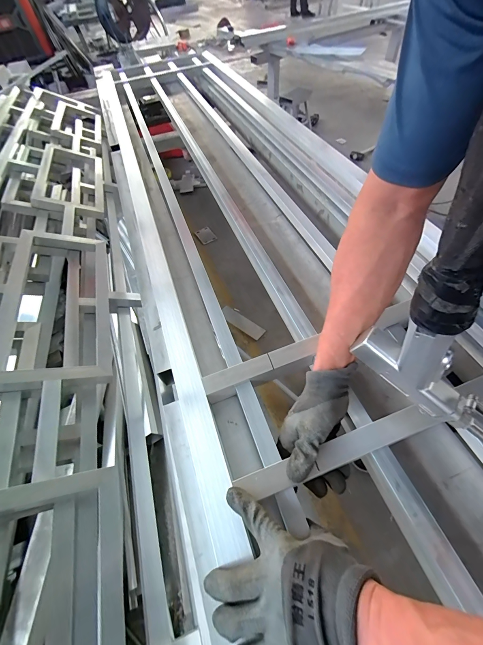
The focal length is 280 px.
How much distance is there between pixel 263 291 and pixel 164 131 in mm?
1289

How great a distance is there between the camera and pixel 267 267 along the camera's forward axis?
0.560 meters

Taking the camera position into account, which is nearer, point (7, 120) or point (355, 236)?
point (355, 236)

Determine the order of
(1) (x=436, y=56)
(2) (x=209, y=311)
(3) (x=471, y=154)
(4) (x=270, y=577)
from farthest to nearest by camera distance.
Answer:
(2) (x=209, y=311) > (4) (x=270, y=577) > (1) (x=436, y=56) > (3) (x=471, y=154)

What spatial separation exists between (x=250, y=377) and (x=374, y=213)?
0.905 ft

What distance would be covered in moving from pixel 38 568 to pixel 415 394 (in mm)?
1050

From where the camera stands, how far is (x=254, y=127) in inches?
40.53

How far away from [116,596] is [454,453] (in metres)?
0.478

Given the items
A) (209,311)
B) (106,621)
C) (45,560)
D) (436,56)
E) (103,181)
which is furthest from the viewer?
(103,181)

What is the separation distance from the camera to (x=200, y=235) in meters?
1.780

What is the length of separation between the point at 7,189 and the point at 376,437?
1172mm

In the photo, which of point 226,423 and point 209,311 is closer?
point 226,423

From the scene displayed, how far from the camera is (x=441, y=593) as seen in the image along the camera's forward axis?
0.329 meters

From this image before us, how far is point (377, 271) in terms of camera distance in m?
0.341

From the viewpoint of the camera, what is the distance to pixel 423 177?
28.5 cm

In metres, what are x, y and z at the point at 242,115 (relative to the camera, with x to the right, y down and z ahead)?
(0.005, -0.785, 1.056)

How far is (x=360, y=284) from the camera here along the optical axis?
0.345 metres

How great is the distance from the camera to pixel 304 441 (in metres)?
0.340

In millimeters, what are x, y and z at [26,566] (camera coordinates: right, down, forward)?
(-578, 656, 751)

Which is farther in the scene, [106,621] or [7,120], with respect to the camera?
[7,120]

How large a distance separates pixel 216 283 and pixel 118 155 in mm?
732

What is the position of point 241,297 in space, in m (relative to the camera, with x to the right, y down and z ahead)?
(-0.001, -0.137, 1.509)

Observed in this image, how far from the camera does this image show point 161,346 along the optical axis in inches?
20.69
